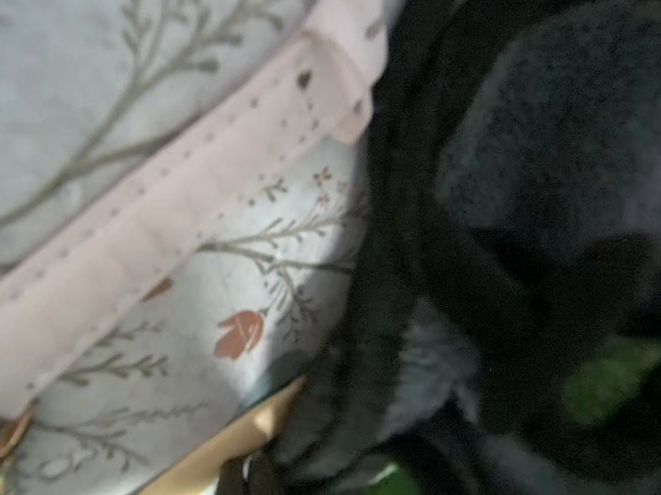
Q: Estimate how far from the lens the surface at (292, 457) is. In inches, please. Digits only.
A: 3.5
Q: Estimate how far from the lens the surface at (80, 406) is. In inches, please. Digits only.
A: 2.2
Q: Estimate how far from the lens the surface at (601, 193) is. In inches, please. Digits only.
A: 2.9
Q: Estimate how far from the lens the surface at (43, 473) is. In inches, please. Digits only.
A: 2.3
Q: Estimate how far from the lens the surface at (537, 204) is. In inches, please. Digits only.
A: 3.1
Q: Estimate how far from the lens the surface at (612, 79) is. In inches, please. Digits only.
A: 2.8
